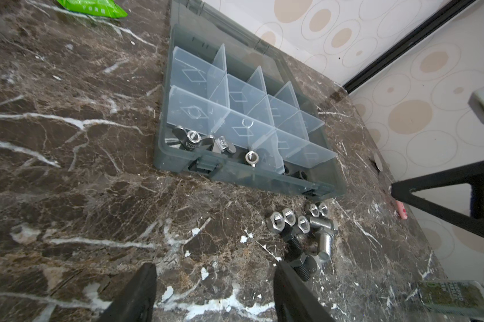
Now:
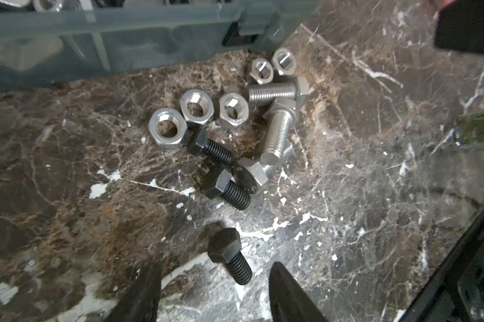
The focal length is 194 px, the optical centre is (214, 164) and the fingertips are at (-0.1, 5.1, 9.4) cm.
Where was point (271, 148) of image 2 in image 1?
[325, 251]
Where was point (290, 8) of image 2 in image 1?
[334, 191]
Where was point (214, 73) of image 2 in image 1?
[291, 202]
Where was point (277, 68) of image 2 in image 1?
[321, 211]
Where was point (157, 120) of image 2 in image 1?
[275, 217]
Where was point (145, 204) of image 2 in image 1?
[260, 256]
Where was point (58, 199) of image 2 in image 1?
[229, 236]
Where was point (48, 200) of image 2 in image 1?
[225, 235]
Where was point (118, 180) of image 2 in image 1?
[251, 238]
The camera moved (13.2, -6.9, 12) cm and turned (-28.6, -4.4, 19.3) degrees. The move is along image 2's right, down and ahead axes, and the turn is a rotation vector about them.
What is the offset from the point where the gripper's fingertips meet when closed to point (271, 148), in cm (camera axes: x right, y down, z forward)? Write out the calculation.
Same point in image 1: (325, 251)
Lens distortion: small
Corrected for the turn = (325, 251) rotated by (28.6, 4.4, -19.3) degrees = (347, 109)
Parallax in x = 347 - 271 = 76 px
Pixels from centre = 347 - 214 = 133 px
Depth = (focal length × move right - pixels from centre × move ahead) / parallax = (194 × 13.2 - 133 × 12) / 76 = (2560.8 - 1596) / 76 = 964.8 / 76 = 12.7 cm
Right of the camera = (x - centre x) × depth / focal length = (271 - 214) × 12.7 / 194 = 3.7 cm
Down from the camera = (y - centre y) × depth / focal length = (148 - 164) × 12.7 / 194 = -1.0 cm
From the fingertips = (right, down, depth) - fingertips = (3.7, -1.0, 12.7) - (-0.1, 5.1, 9.4) = (3.8, -6.1, 3.3) cm
Between the fingers? no
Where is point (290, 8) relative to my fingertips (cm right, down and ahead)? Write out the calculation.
Same point in image 1: (334, 191)
Lens distortion: small
Corrected for the turn = (334, 191) rotated by (28.6, 4.4, -19.3) degrees = (356, 37)
Parallax in x = 356 - 290 = 66 px
Pixels from centre = 356 - 214 = 142 px
Depth = (focal length × move right - pixels from centre × move ahead) / parallax = (194 × 13.2 - 142 × 12) / 66 = (2560.8 - 1704) / 66 = 856.8 / 66 = 13.0 cm
Right of the camera ≈ 5.1 cm
Down from the camera ≈ -9.9 cm
From the fingertips = (right, down, depth) - fingertips = (5.1, -9.9, 13.0) - (-0.1, 5.1, 9.4) = (5.2, -15.0, 3.6) cm
Between the fingers? no
